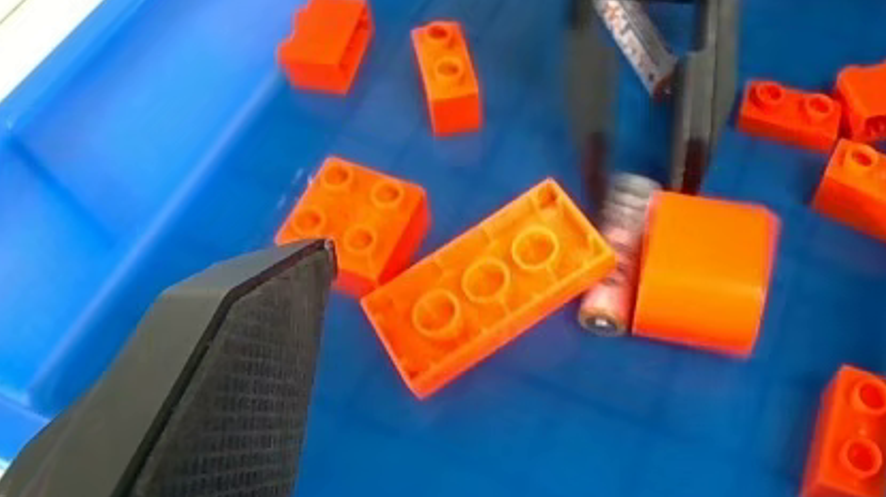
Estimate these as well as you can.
Input: With sorted(objs, key=lambda o: o.x), would the orange cube located at column 705, row 248 appear after or before a detection at the image's centre column?
Output: After
Input: Does moving the orange cube located at column 705, row 248 to the image centre require decreasing its x-coordinate?
Output: Yes
